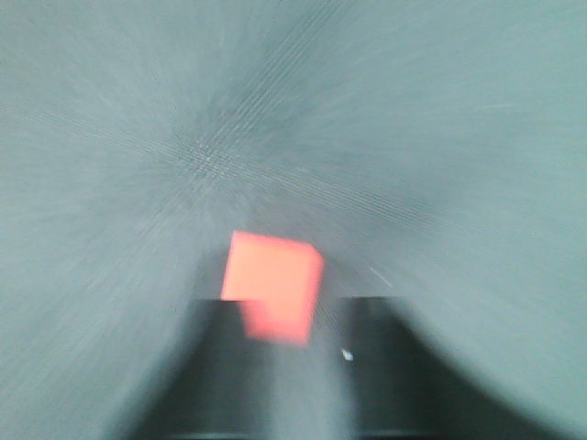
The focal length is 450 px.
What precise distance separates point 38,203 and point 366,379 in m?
0.206

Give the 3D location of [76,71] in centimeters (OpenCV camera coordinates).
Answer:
(-11.5, -7.1, 24.3)

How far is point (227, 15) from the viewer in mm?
246

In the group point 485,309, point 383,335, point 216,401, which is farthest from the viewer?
point 485,309

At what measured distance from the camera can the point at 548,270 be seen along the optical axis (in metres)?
0.228

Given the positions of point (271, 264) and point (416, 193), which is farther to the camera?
point (416, 193)

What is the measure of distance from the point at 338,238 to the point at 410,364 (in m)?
0.141

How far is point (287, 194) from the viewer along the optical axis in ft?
0.767

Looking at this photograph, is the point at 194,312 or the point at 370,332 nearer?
the point at 370,332

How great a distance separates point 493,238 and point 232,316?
0.544 ft

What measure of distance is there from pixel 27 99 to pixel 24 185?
0.046 meters

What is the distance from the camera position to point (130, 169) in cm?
23.6

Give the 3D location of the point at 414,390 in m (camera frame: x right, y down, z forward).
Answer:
(0.022, 0.034, 0.083)

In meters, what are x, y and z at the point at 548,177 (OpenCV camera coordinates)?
(0.130, -0.014, 0.234)

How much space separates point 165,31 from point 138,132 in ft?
0.187

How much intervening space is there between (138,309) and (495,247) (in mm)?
181

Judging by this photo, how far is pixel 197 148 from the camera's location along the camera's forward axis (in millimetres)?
237

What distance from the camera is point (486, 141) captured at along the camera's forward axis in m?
0.236

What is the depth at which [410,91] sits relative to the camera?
0.240 m

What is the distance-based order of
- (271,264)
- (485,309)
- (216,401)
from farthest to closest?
(485,309)
(271,264)
(216,401)

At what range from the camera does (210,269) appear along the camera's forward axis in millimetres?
229

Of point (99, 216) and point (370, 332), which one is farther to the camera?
point (99, 216)

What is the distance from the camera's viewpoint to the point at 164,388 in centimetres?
8.3
